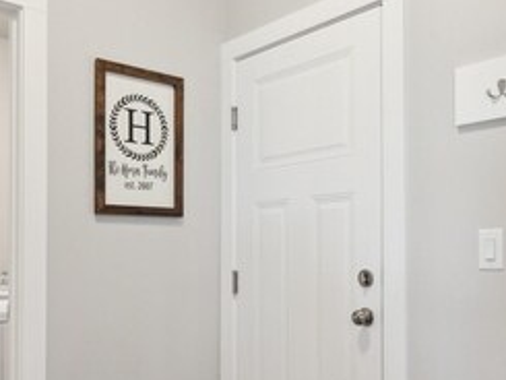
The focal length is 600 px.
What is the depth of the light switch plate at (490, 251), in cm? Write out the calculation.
Edges: (490, 228), (490, 270)
Actual span ≈ 12.3 cm
Span in the image = 270 − 228 = 42 px
Distance = focal length × actual span ÷ span in the image = 600 × 12.3 ÷ 42 = 175.7 cm
